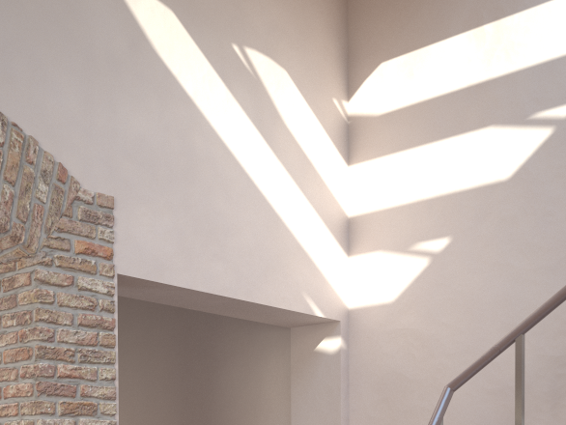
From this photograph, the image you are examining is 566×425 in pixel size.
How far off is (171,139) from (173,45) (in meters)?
0.46

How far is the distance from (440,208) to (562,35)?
1010 millimetres

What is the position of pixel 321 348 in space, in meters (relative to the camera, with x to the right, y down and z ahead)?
(0.24, 0.81, 5.50)

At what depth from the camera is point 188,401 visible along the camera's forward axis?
6.24 meters

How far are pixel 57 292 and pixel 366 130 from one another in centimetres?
257

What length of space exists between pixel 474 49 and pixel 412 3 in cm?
55

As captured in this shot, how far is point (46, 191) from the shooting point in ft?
12.7

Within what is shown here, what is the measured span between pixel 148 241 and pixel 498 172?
2012 mm

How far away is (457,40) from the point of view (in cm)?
550

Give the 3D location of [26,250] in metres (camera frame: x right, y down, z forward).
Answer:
(-1.07, 0.15, 3.76)

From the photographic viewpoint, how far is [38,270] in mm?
3742

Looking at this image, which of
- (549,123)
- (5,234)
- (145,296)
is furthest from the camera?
(549,123)

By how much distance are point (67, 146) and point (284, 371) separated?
234 centimetres

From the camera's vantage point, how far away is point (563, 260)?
4.77 m

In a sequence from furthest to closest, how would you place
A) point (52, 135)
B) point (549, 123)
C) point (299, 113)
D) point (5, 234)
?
point (299, 113) > point (549, 123) > point (52, 135) > point (5, 234)

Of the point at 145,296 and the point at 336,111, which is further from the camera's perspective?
the point at 336,111

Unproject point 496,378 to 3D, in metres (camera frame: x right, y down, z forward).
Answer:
(1.17, 0.88, 4.83)

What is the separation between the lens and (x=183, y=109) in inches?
184

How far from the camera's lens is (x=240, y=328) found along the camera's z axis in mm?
6070

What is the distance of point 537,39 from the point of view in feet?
17.0

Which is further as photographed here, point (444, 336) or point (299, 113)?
point (299, 113)

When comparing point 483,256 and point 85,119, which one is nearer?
point 85,119

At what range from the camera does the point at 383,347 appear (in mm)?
5322
